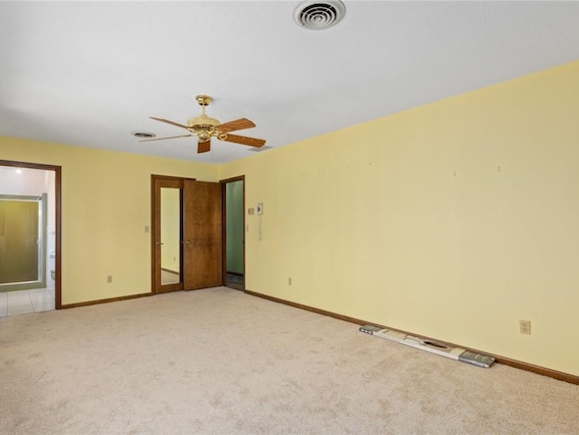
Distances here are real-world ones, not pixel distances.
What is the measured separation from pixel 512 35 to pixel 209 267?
17.9ft

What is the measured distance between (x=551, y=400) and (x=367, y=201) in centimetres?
235

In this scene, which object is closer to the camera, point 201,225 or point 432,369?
point 432,369

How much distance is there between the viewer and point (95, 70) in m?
2.52

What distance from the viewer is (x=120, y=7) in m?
1.81

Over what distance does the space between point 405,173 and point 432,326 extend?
1.58 metres

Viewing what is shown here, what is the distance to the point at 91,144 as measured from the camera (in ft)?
15.8

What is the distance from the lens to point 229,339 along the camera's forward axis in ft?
11.4

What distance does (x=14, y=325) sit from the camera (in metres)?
3.96

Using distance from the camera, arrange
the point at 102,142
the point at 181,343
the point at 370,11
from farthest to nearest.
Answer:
the point at 102,142, the point at 181,343, the point at 370,11

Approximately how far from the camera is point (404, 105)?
11.3 ft

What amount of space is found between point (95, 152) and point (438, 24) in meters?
4.95

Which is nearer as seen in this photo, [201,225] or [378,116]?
[378,116]

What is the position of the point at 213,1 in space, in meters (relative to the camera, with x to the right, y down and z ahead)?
(-0.41, -1.16, 1.79)

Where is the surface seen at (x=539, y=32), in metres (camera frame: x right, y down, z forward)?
(1.58, -1.17, 2.18)

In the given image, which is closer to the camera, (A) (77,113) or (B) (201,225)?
(A) (77,113)

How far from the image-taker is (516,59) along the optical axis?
253 cm

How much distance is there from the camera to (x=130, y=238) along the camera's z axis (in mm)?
5459

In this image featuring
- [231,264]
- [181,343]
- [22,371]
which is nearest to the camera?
[22,371]

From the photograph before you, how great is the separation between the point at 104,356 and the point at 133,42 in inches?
105

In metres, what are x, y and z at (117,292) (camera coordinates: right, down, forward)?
(-2.76, 1.21, 5.29)

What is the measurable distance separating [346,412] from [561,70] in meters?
2.98

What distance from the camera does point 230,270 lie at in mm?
7915
